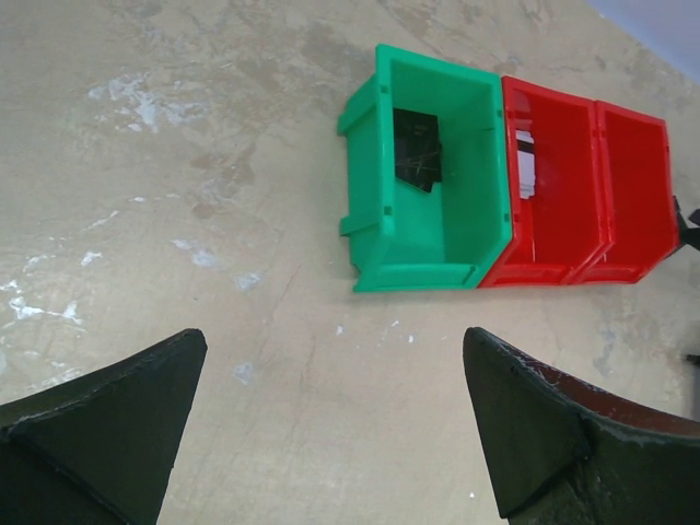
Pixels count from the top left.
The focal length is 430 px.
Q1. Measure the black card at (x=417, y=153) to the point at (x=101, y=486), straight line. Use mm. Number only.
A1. 358

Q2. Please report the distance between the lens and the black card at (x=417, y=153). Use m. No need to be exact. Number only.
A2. 0.39

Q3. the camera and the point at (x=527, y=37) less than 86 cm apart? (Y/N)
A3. Y

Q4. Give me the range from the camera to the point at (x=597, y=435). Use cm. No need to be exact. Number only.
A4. 7

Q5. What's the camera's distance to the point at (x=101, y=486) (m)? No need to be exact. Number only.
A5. 0.09

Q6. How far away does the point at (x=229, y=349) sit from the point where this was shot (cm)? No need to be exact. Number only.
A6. 32

